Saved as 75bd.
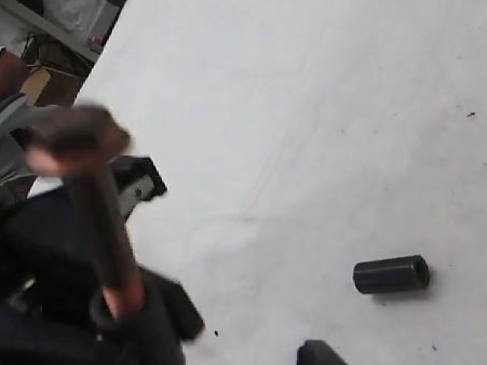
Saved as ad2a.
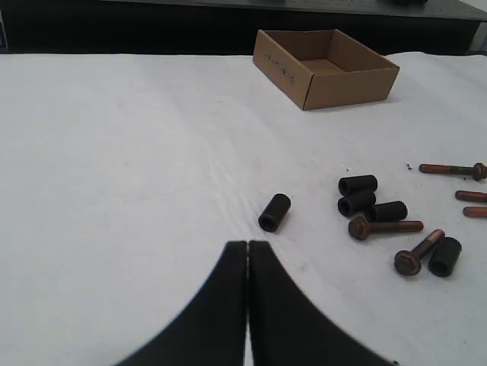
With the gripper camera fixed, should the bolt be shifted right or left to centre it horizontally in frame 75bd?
right

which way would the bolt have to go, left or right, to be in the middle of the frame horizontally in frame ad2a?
left

